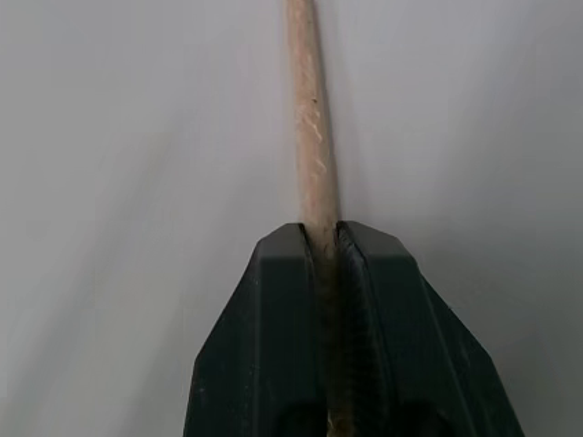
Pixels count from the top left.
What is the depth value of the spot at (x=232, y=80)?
It's 4.7 inches away.

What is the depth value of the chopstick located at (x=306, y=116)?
It's 4.5 inches away.

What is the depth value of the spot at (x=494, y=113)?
It's 4.7 inches away.

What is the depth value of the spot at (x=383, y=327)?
It's 2.6 inches away.

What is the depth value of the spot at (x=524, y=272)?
It's 4.1 inches away.

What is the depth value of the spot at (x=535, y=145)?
It's 4.6 inches away.

